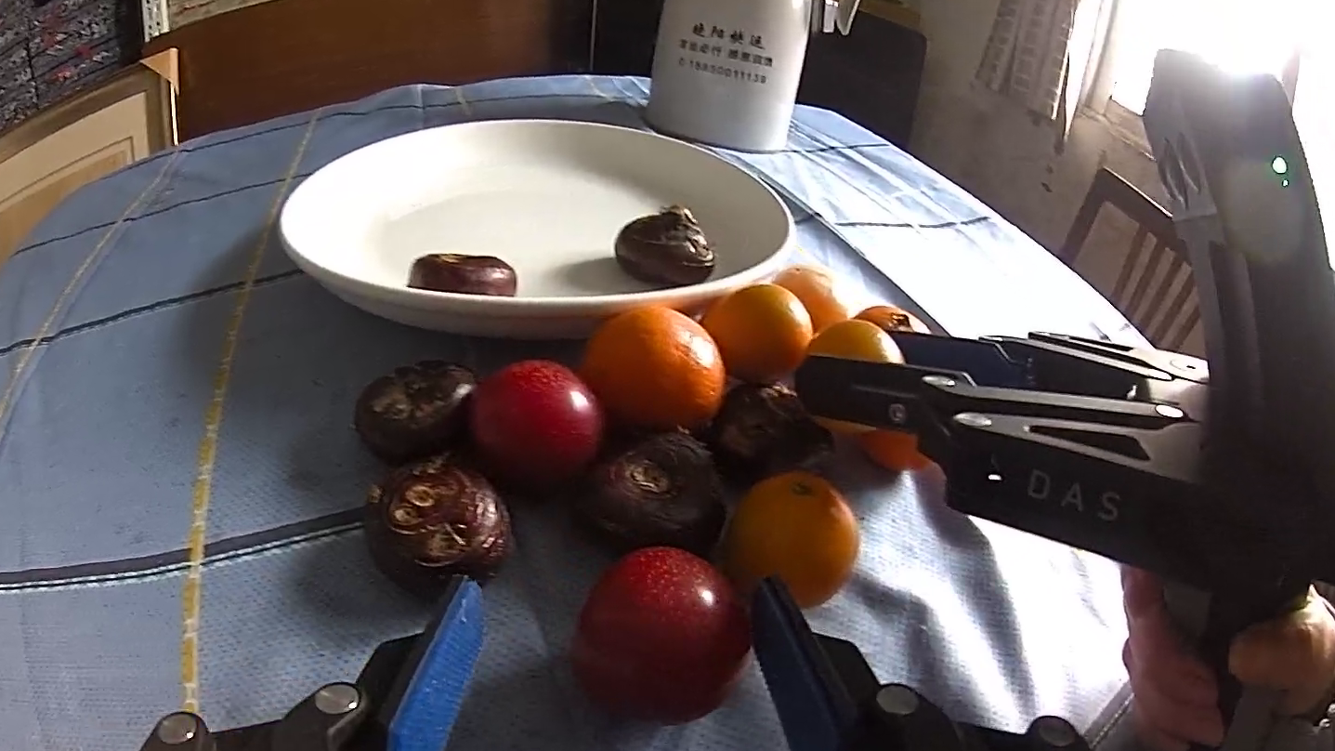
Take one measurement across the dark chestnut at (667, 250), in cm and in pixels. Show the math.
True size ≈ 3.9 cm
Endpoints: (623, 267), (705, 236)
Size in pixels = √((705 - 623)² + (267 - 236)²) = 88 px
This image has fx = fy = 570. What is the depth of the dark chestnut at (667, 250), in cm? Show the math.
Distance = focal length × true size / size in pixels = 570 × 3.9 / 88 = 25.3 cm
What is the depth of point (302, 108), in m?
0.866
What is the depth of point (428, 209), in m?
0.294
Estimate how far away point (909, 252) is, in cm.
34.8
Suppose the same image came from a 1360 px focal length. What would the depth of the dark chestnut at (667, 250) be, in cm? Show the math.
Distance = focal length × true size / size in pixels = 1360 × 3.9 / 88 = 60.3 cm
